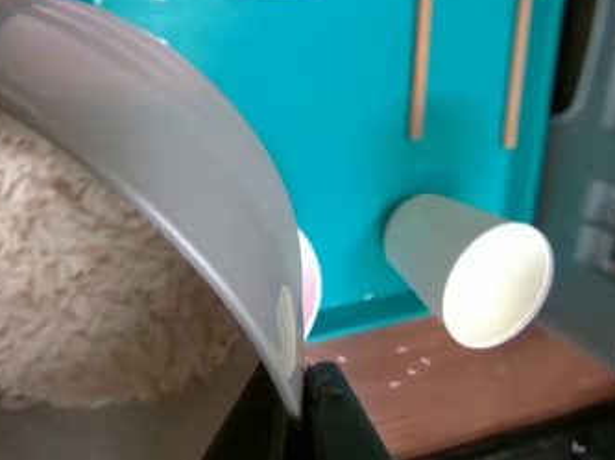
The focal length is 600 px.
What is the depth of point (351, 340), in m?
0.42
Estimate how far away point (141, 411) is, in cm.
13.6
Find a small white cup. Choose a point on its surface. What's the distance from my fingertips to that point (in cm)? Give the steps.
Where the fingertips would meet: pixel (294, 385), depth ≈ 9.5 cm
Small white cup: pixel (471, 257), depth ≈ 32.7 cm
Ahead = object depth - fingertip depth = 32.7 - 9.5 = 23.2 cm
Right of the fingertips ≈ 9.4 cm
Down from the fingertips ≈ 1.3 cm
Distance = sqrt(ahead^2 + right^2 + down^2) = sqrt(23.2^2 + 9.4^2 + 1.3^2) = 25.1 cm
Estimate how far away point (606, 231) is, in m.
0.40
